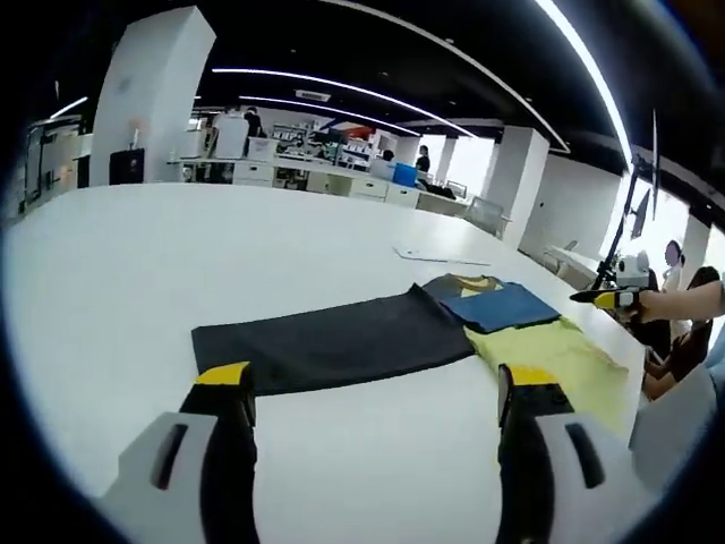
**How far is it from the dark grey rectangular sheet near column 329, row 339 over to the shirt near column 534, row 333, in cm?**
33.8

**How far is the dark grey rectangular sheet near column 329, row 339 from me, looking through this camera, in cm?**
24.1

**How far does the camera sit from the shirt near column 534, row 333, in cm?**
33.1

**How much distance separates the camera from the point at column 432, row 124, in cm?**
569.5

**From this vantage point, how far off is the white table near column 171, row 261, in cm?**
27.3

